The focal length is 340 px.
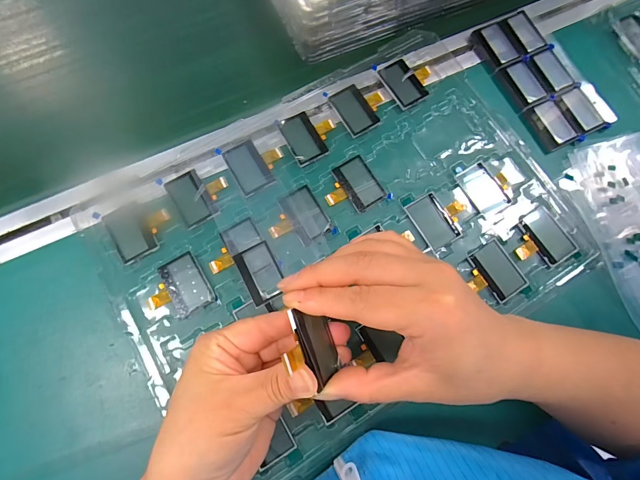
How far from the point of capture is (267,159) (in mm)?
298

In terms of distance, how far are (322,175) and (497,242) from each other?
0.16 meters

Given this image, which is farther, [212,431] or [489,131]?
[489,131]

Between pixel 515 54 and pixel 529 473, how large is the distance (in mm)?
349

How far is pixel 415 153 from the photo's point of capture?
307mm

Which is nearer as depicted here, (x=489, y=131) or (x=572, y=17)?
(x=489, y=131)

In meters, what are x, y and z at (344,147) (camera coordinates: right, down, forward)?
(0.022, -0.084, 0.302)

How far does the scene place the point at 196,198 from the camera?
0.29 m

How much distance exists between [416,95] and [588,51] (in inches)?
7.74

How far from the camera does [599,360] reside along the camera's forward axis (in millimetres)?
203

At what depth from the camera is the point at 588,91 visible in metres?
0.32

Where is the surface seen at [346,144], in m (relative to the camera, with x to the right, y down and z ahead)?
(0.024, -0.087, 0.303)

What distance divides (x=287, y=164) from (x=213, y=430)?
206 mm

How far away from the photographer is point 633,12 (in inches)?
13.56

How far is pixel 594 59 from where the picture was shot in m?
0.34

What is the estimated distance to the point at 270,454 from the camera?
0.820ft

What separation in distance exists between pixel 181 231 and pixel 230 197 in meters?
0.05

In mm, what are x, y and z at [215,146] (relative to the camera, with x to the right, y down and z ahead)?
(-93, -83, 298)

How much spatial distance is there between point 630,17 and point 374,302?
16.77 inches

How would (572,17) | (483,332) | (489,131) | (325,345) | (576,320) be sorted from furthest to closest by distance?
1. (572,17)
2. (489,131)
3. (576,320)
4. (325,345)
5. (483,332)

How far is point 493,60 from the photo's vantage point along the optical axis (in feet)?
1.08

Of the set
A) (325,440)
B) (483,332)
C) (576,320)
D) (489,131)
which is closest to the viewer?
(483,332)
